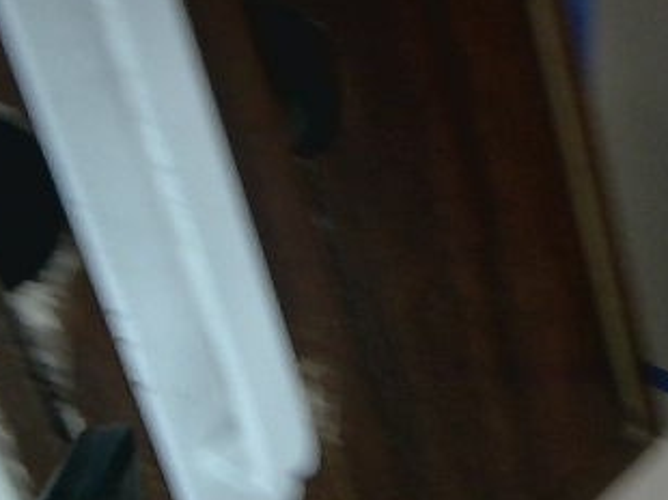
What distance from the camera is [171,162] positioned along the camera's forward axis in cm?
19.5

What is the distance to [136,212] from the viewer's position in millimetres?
209

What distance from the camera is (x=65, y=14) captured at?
0.195 meters

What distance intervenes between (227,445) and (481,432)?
0.102 metres

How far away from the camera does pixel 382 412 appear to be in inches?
11.08

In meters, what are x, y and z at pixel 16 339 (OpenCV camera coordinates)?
(-0.067, 0.019, 0.216)

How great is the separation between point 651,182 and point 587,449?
9.2cm

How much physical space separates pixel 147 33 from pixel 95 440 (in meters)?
0.083

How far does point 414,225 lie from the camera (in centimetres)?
28.1

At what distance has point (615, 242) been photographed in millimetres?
335

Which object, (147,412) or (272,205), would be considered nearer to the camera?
(147,412)

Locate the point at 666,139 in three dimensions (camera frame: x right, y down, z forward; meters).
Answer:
(0.103, -0.034, 0.308)

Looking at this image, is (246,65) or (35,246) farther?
(246,65)

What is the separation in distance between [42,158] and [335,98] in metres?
0.079

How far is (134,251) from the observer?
213mm

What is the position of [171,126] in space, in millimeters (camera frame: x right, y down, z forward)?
(-31, -24, 194)

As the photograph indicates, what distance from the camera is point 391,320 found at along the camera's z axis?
27.9 centimetres

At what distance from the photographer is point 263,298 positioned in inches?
8.35

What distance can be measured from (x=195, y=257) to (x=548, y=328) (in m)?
0.153

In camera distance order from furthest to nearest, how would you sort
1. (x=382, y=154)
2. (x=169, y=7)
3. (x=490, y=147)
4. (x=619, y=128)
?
1. (x=619, y=128)
2. (x=490, y=147)
3. (x=382, y=154)
4. (x=169, y=7)

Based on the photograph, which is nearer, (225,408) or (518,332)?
(225,408)

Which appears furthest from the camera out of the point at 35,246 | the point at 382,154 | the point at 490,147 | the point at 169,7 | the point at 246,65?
the point at 490,147

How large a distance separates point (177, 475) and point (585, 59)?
181 mm
